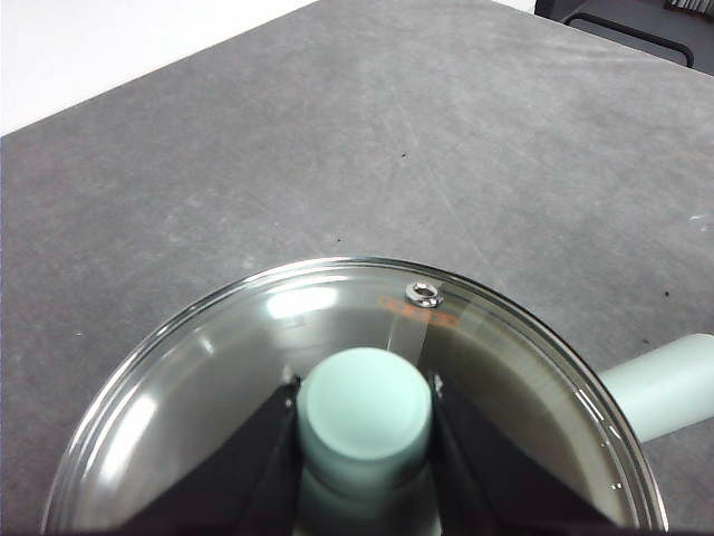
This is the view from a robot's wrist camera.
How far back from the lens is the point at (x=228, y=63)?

approximately 55.9 cm

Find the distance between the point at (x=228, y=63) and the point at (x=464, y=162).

approximately 28.9 cm

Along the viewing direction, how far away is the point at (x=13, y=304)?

approximately 34.1 cm

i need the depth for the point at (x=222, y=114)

approximately 49.6 cm

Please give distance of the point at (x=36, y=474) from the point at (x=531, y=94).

approximately 53.5 cm

